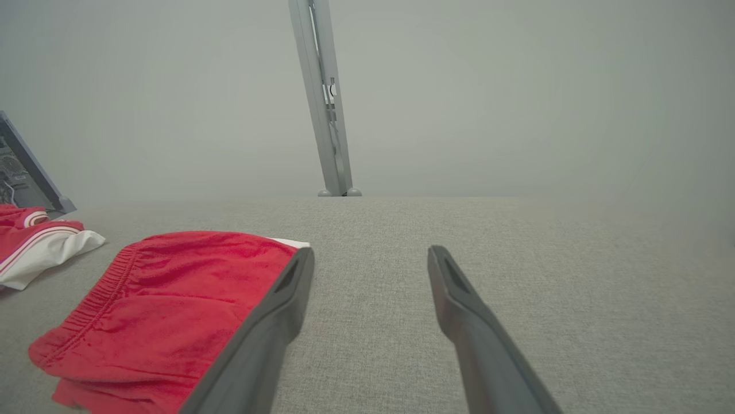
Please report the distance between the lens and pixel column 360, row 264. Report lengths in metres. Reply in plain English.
0.289 m from the camera.
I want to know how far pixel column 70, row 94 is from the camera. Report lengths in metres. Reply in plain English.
Looks like 0.715 m.
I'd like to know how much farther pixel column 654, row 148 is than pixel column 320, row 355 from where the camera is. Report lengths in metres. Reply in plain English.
My estimate is 0.342 m.
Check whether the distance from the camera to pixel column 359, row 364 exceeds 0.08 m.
yes
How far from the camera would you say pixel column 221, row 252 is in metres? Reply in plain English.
Its depth is about 0.236 m.
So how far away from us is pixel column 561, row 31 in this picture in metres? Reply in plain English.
It's 0.483 m away.
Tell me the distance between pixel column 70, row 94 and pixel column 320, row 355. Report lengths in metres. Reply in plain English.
It comes to 1.016 m.
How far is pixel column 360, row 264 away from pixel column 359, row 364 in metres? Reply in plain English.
Looks like 0.108 m.
